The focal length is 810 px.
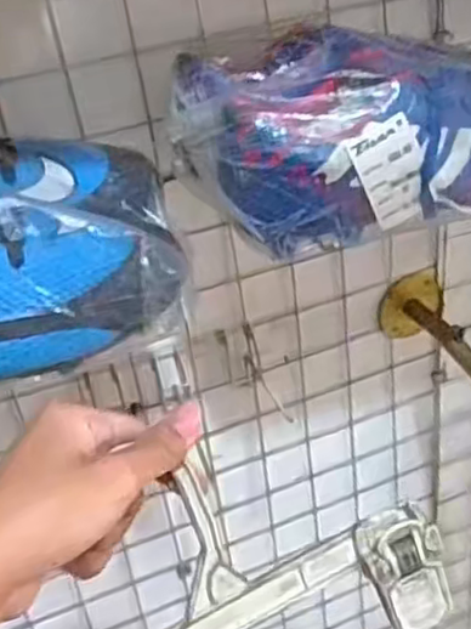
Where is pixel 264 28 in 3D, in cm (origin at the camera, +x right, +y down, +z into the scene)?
(2.2, -21.0, 58.5)

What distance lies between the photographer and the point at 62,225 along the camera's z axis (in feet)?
1.472

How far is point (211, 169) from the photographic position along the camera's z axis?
491mm

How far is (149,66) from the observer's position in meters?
0.571

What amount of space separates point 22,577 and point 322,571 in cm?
14.7

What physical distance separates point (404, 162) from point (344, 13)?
0.193 m

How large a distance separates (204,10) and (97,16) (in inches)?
2.89

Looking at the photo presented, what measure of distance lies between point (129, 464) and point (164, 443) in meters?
0.022

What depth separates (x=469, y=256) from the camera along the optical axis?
2.512 feet

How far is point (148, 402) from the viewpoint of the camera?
724 millimetres

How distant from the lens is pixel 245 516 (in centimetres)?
84.6

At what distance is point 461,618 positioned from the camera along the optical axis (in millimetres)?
1082

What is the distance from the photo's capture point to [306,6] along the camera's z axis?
1.929ft

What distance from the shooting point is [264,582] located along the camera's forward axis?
393mm

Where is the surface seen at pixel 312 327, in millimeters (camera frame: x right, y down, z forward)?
(73, 11, 750)

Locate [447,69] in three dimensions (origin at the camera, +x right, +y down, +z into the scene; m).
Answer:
(0.129, -0.149, 0.475)

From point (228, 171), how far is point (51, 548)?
237 mm
